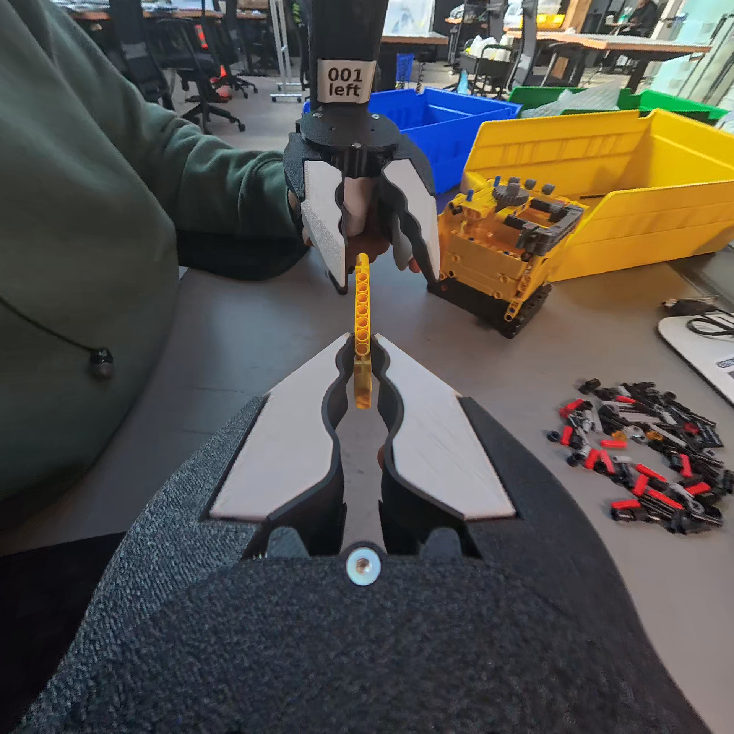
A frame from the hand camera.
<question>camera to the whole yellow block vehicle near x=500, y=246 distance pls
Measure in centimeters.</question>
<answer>Approx. 27.1 cm.</answer>
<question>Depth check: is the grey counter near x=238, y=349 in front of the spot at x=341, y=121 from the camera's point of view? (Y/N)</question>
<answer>N.</answer>
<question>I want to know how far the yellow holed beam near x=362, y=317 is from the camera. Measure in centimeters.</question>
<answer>Approx. 15.2 cm.</answer>
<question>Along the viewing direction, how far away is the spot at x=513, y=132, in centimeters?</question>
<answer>Approx. 40.0 cm.</answer>
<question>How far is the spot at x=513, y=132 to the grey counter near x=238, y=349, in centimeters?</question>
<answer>Approx. 43.8 cm.</answer>
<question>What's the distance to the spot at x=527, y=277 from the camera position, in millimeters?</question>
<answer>Approx. 247 mm.</answer>
